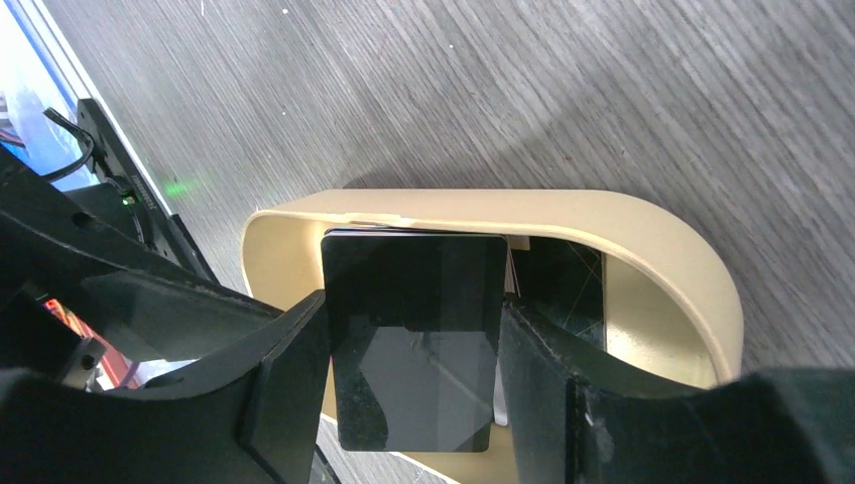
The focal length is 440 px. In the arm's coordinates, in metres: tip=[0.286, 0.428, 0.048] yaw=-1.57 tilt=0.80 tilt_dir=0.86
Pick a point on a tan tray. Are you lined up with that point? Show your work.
Tan tray: pixel (654, 262)
Spot straight below the gripper: (413, 300)
Gap right in the image ≈ 0.071 m
Gap up in the image ≈ 0.036 m
Image right, in the arm's axes = (cos(yaw), sin(yaw)) = (cos(-1.57), sin(-1.57)) = (0.001, -1.000)
Image up, in the arm's axes = (-sin(yaw), cos(yaw)) = (1.000, 0.001)
Move = gap right * image right + gap up * image up = 0.071 * (0.001, -1.000) + 0.036 * (1.000, 0.001) = (0.036, -0.071) m
New position = tip + move = (0.286, 0.428) + (0.036, -0.071) = (0.322, 0.357) m
Length of the move = sqrt(0.036^2 + (-0.071)^2) = 0.080 m
Lined up (within 0.02 m)? 0.080 >= 0.02, so no
